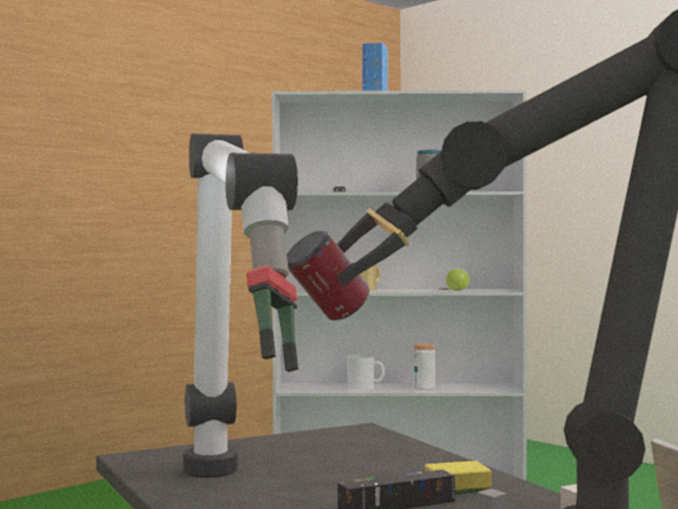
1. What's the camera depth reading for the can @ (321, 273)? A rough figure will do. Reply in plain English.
About 4 feet.
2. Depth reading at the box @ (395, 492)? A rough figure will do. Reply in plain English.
It's 4 feet away.
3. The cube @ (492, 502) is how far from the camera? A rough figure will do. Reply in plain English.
Roughly 4 feet from the viewpoint.
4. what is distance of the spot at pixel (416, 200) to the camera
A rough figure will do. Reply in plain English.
Around 4 feet.
